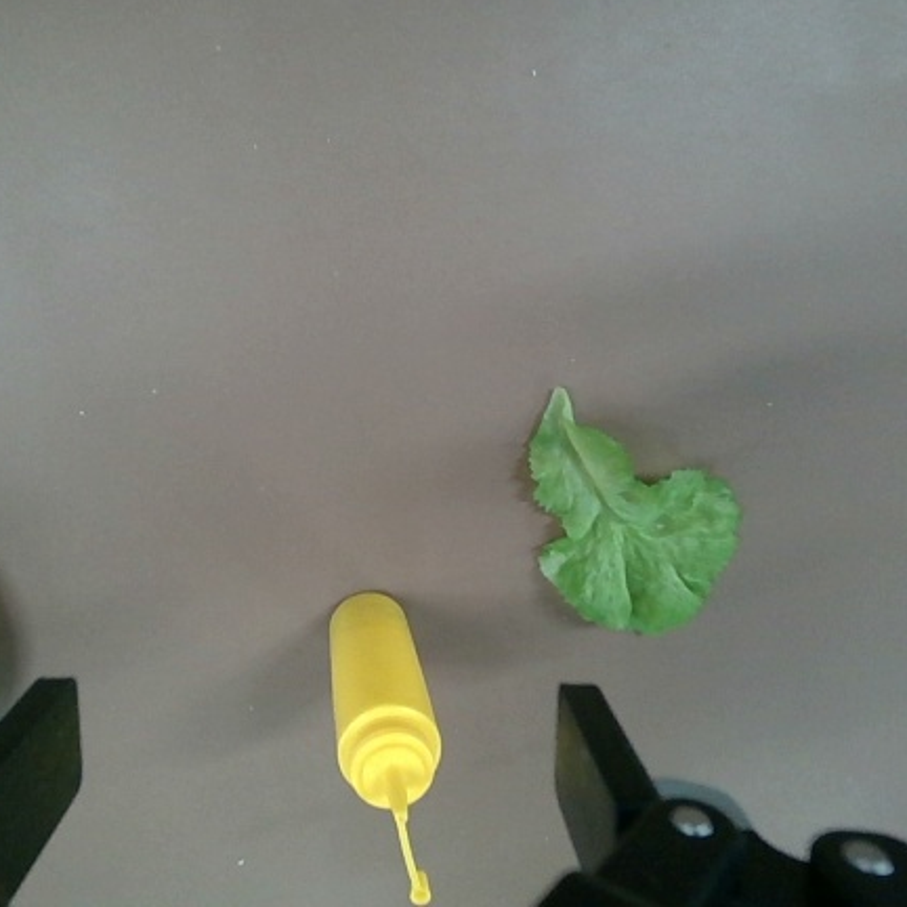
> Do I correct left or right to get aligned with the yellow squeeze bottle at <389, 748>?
right
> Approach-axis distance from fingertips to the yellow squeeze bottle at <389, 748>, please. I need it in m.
approximately 0.183 metres
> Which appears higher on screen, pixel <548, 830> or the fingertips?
the fingertips
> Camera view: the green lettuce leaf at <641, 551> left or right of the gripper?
right
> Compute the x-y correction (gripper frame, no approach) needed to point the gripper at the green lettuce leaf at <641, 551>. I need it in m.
right by 0.175 metres, then down by 0.068 metres
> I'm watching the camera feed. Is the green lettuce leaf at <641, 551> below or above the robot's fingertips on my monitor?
above
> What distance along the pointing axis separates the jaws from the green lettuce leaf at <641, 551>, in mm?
approximately 327 millimetres
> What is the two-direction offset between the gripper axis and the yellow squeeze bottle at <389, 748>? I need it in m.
right by 0.017 metres, then down by 0.114 metres
